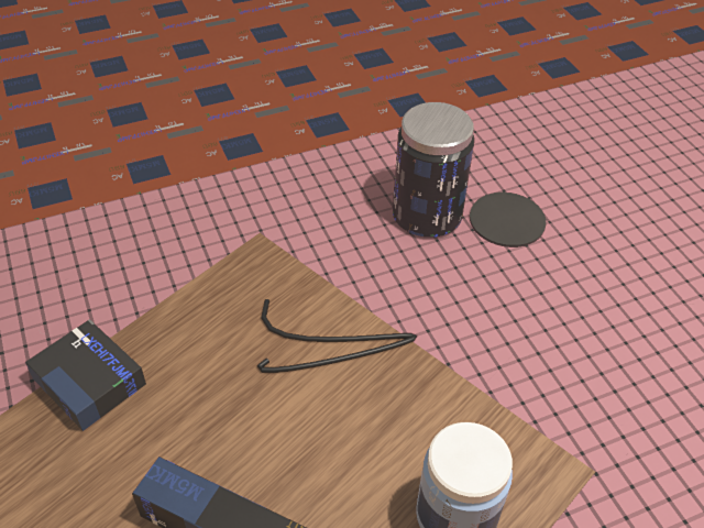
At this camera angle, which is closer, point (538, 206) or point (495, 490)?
point (495, 490)

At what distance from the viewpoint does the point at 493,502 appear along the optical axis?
0.64 metres

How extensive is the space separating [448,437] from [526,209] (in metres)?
0.41

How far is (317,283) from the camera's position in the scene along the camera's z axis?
2.973 ft

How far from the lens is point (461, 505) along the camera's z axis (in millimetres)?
640

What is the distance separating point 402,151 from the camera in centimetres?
88.7

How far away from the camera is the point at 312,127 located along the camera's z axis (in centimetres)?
258.5

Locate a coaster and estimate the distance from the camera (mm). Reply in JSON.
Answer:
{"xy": [507, 219], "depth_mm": 975}

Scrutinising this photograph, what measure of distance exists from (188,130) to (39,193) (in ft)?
1.60

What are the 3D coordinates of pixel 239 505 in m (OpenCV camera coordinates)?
(-0.093, 0.200, 0.680)

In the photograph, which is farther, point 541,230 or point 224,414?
point 541,230

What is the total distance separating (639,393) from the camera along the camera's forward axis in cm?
81.6

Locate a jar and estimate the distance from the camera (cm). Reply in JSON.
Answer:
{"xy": [464, 479], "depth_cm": 63.6}

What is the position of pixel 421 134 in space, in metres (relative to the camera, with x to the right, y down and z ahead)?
(0.074, -0.136, 0.867)

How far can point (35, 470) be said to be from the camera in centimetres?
74.8

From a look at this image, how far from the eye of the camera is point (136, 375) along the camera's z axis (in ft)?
2.60

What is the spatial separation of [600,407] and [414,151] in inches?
12.69

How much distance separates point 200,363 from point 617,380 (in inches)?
16.55

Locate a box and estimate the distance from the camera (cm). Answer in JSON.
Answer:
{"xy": [86, 374], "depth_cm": 78.3}
